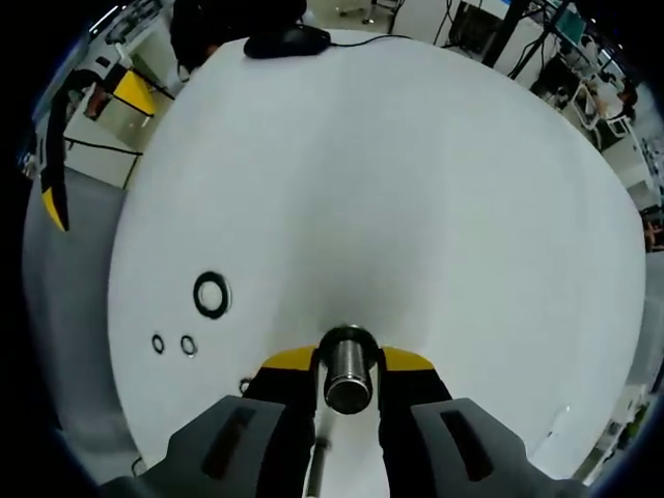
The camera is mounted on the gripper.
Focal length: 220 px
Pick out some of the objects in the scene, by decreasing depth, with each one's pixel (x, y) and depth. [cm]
1. black ring: [210, 275]; 14.2 cm
2. small black ring: [189, 347]; 13.6 cm
3. black ring: [370, 349]; 11.8 cm

